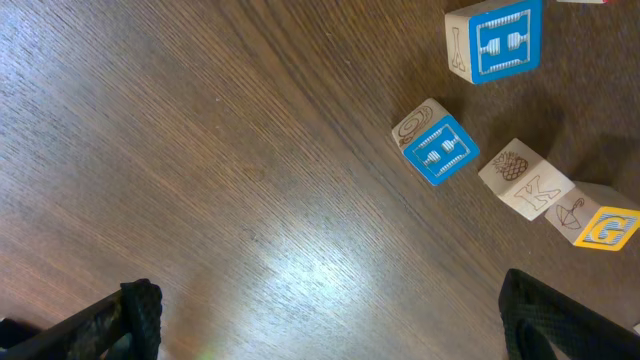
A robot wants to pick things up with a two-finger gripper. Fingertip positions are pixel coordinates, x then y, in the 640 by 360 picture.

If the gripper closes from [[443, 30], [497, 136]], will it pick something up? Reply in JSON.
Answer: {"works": false, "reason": "misses"}

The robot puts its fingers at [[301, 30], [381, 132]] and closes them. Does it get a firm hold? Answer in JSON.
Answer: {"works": false, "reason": "finger_hits_object"}

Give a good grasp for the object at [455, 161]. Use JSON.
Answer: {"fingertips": [[392, 163], [467, 103]]}

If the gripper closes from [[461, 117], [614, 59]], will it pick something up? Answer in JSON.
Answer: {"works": false, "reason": "misses"}

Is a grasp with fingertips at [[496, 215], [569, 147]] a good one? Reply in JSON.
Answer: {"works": true}

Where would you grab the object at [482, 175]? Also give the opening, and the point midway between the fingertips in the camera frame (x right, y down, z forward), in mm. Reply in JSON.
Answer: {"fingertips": [[479, 196], [543, 134]], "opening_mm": 51, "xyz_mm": [115, -8, 196]}

